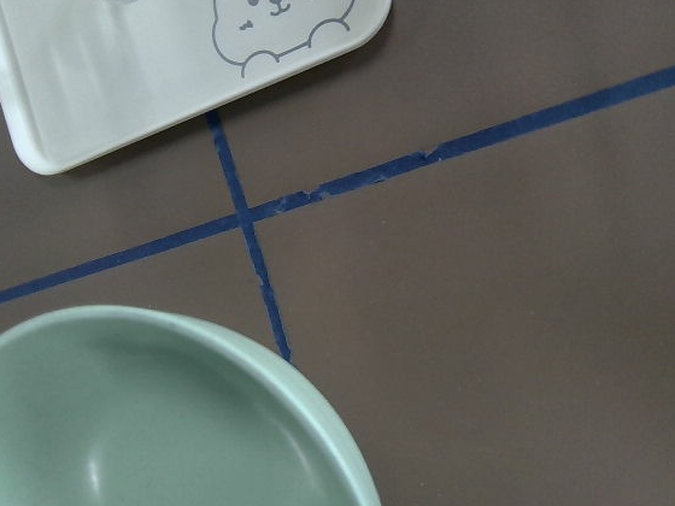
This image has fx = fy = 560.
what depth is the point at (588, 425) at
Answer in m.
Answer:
0.326
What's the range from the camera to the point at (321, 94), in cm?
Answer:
35.3
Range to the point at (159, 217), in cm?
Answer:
40.7
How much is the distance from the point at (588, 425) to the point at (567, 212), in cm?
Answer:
12.5
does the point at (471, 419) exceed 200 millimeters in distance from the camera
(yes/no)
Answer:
yes
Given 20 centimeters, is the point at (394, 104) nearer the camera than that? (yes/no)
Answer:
no
